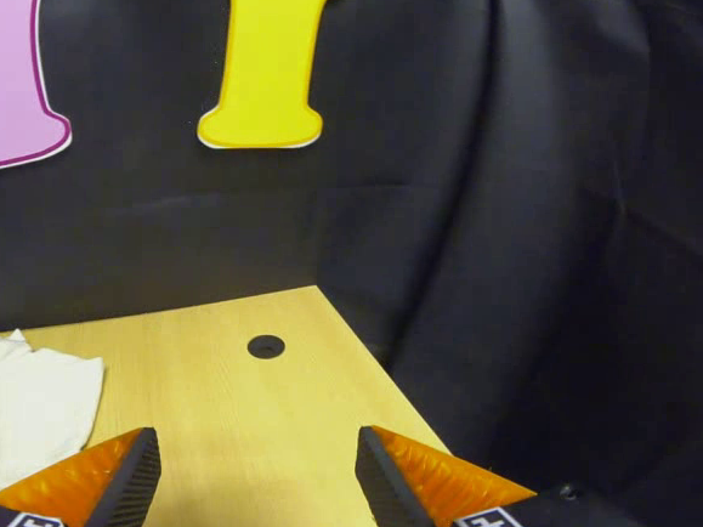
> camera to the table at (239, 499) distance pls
0.323 metres.
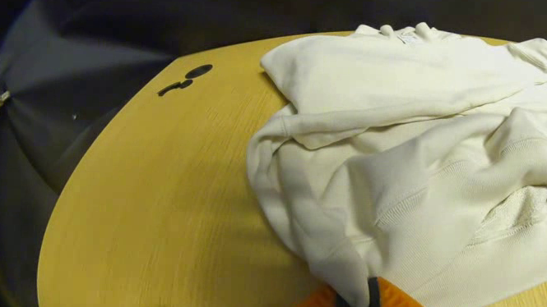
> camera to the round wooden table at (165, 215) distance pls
0.219 metres.
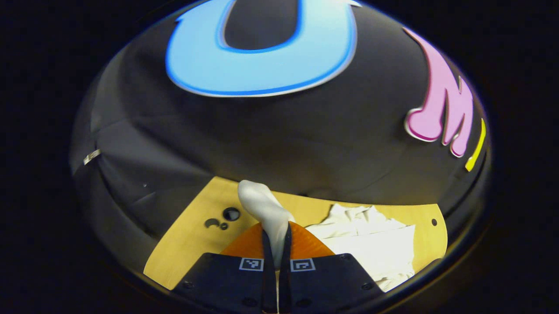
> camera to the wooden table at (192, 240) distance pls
0.246 metres.
